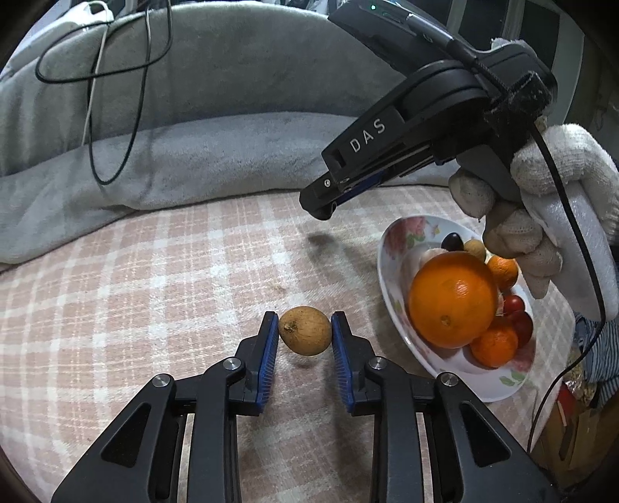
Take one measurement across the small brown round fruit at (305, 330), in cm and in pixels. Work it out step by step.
True span ≈ 2.8 cm
Edges: (305, 305), (305, 356)
Apparent span = 356 − 305 = 51 px
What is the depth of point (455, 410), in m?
0.050
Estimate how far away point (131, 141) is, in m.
0.130
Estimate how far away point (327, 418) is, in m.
0.112
